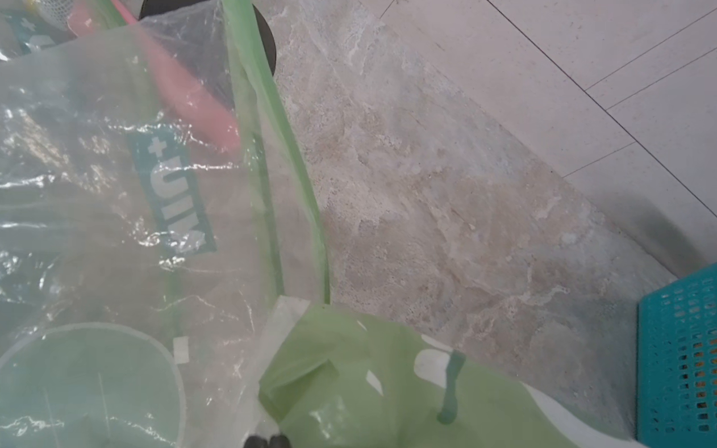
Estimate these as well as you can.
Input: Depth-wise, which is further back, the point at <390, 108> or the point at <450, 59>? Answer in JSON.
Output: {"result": "point at <450, 59>"}
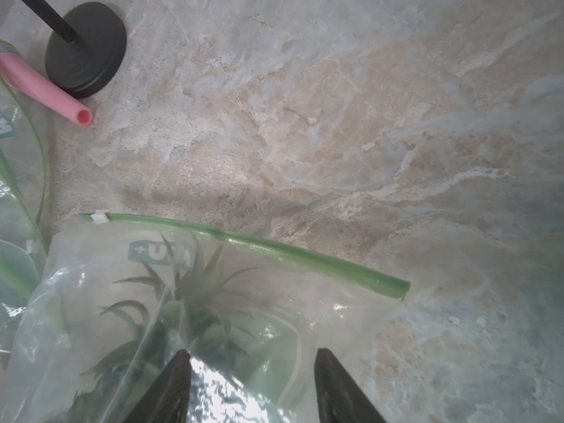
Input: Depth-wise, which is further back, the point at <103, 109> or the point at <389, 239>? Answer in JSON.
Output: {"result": "point at <103, 109>"}
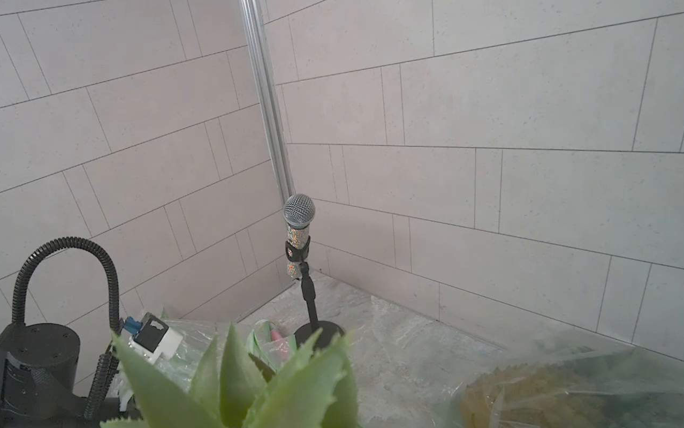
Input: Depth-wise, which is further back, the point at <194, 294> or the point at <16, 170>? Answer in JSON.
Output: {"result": "point at <194, 294>"}
